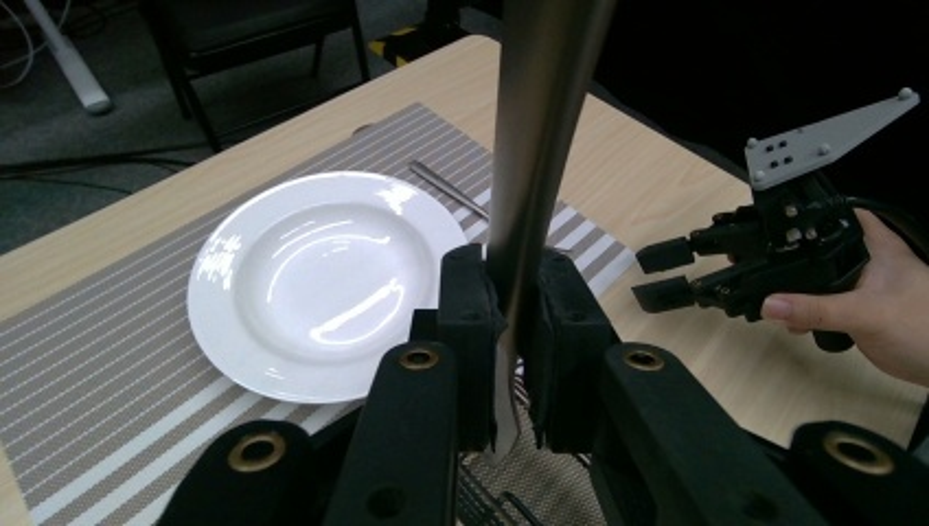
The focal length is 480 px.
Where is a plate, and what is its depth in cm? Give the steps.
Pixel: (314, 275)
Endpoints: (236, 380), (396, 180)
Size in pixels = √((396 − 236)² + (380 − 180)²) = 256 px
Actual size ≈ 20.5 cm
Depth = focal length × actual size ÷ size in pixels = 480 × 20.5 ÷ 256 = 38.4 cm
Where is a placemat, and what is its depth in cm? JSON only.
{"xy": [117, 399], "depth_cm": 32.7}
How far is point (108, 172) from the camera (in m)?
1.290
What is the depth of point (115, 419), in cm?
31.9
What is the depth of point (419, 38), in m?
1.626
